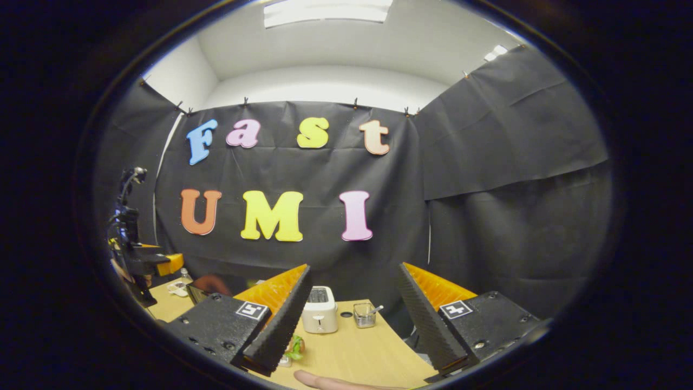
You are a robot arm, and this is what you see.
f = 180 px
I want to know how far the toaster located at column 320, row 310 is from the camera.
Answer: 48.0 centimeters
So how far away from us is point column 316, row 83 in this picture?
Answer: 114.9 centimeters
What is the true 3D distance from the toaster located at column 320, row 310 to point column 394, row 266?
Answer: 61.9 centimeters
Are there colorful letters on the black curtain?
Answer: Yes, colorful letters are attached to the black curtain.
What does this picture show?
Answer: A fisheye view past two black and orange gripper jaws shows a wooden table with a few items on it, in front of black curtains decorated with colorful letters.
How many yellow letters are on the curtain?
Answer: Two yellow letters.
